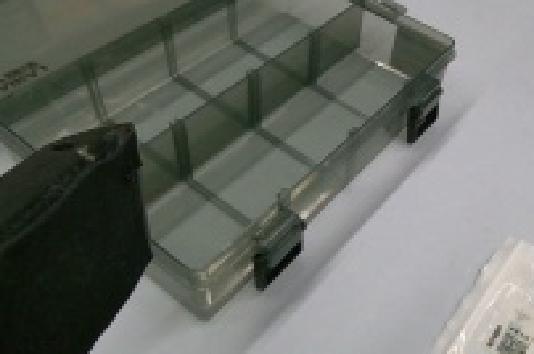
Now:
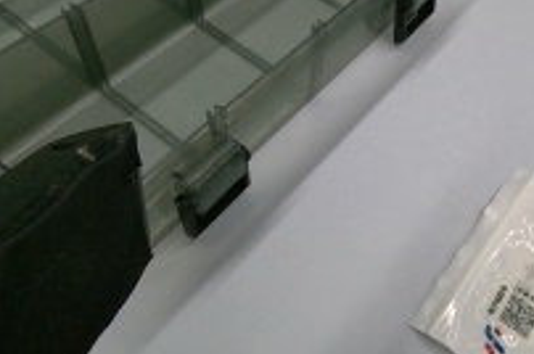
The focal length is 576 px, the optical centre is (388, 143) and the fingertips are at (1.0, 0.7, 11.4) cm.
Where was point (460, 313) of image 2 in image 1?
[466, 346]
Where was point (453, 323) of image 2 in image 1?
[461, 353]
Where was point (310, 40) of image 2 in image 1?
[348, 141]
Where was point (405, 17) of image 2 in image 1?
[415, 122]
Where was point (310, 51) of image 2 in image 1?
[348, 149]
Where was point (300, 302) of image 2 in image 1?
[342, 338]
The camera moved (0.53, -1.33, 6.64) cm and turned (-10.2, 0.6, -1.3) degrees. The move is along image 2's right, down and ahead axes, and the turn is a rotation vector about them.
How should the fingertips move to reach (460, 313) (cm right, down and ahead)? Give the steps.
Same point in image 1: (466, 346)
Lens distortion: small
Without the rotation = (466, 346) rotated by (10.2, -0.6, 1.3) degrees = (453, 238)
Parallax in y = 238 - 313 = -75 px
Pixels from centre = 238 - 143 = 95 px
Depth = (focal length · move down - pixels from centre · move ahead) / parallax = (576 · (-1.33) - 95 · 6.64) / (-75) = (-766.08 - 630.8) / (-75) = -1396.88 / (-75) = 18.6 cm
Right of the camera = (x - centre x) · depth / focal length = (460 - 388) · 18.6 / 576 = 2.3 cm
Down from the camera = (y - centre y) · depth / focal length = (313 - 143) · 18.6 / 576 = 5.5 cm
From the fingertips = (right, down, depth) - fingertips = (2.3, 5.5, 18.6) - (1.0, 0.7, 11.4) = (1.3, 4.8, 7.2) cm
Between the fingers? no
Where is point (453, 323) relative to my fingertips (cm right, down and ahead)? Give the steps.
Same point in image 1: (461, 353)
Lens distortion: small
Without the rotation = (461, 353) rotated by (10.2, -0.6, 1.3) degrees = (448, 244)
Parallax in y = 244 - 323 = -79 px
Pixels from centre = 244 - 143 = 101 px
Depth = (focal length · move down - pixels from centre · move ahead) / parallax = (576 · (-1.33) - 101 · 6.64) / (-79) = (-766.08 - 670.64) / (-79) = -1436.72 / (-79) = 18.2 cm
Right of the camera = (x - centre x) · depth / focal length = (453 - 388) · 18.2 / 576 = 2.1 cm
Down from the camera = (y - centre y) · depth / focal length = (323 - 143) · 18.2 / 576 = 5.7 cm
From the fingertips = (right, down, depth) - fingertips = (2.1, 5.7, 18.2) - (1.0, 0.7, 11.4) = (1.1, 5.0, 6.8) cm
Between the fingers? no
